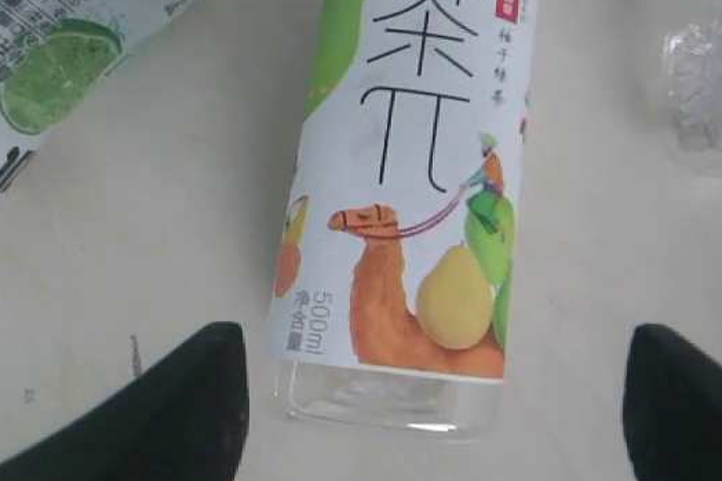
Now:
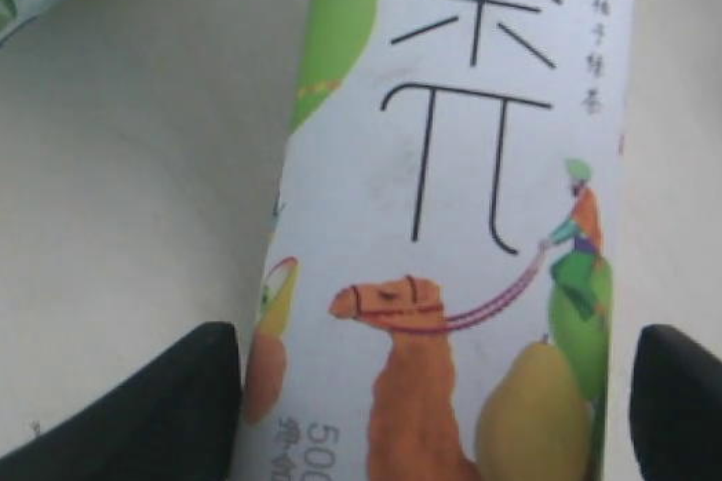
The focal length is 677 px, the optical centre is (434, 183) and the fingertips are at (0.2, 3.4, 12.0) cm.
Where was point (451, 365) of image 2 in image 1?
[402, 258]
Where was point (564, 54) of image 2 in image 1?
[479, 67]
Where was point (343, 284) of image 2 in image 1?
[336, 210]
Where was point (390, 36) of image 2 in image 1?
[367, 57]
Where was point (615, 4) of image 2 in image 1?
[515, 35]
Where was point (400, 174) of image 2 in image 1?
[371, 143]
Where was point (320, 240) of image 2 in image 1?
[322, 184]
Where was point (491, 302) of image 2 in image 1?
[428, 220]
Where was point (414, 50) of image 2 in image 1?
[381, 66]
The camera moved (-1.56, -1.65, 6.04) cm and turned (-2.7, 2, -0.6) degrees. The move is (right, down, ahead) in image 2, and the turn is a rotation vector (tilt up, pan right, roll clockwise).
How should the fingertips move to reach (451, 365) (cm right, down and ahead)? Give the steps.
Same point in image 1: (402, 258)
Lens distortion: small
With the camera's turn undone = (402, 258) rotated by (2.7, -2, 0.6) degrees = (378, 226)
Shift in y = 226 − 365 = -139 px
Pixels from centre = 226 − 183 = 43 px
Depth = (focal length × move down − pixels from centre × move ahead) ÷ shift = (677 × (-1.65) − 43 × 6.04) ÷ (-139) = (-1117.05 − 259.72) ÷ (-139) = -1376.77 ÷ (-139) = 9.9 cm
Right of the camera = (x − centre x) × depth ÷ focal length = (451 − 434) × 9.9 ÷ 677 = 0.2 cm
Down from the camera = (y − centre y) × depth ÷ focal length = (365 − 183) × 9.9 ÷ 677 = 2.7 cm
From the fingertips = (right, down, depth) − fingertips = (0.2, 2.7, 9.9) − (0.2, 3.4, 12.0) = (0.0, -0.7, -2.1) cm
Between the fingers? maybe
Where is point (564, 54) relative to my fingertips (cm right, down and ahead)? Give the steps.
Same point in image 1: (479, 67)
Lens distortion: small
With the camera's turn undone = (479, 67) rotated by (2.7, -2, 0.6) degrees = (457, 34)
Shift in x = 457 − 564 = -107 px
Pixels from centre = 457 − 434 = 23 px
Depth = (focal length × move right − pixels from centre × move ahead) ÷ shift = (677 × (-1.56) − 23 × 6.04) ÷ (-107) = (-1056.12 − 138.92) ÷ (-107) = -1195.04 ÷ (-107) = 11.2 cm
Right of the camera = (x − centre x) × depth ÷ focal length = (564 − 434) × 11.2 ÷ 677 = 2.2 cm
Down from the camera = (y − centre y) × depth ÷ focal length = (54 − 183) × 11.2 ÷ 677 = -2.1 cm
From the fingertips = (right, down, depth) − fingertips = (2.2, -2.1, 11.2) − (0.2, 3.4, 12.0) = (2.0, -5.5, -0.8) cm
Between the fingers? no
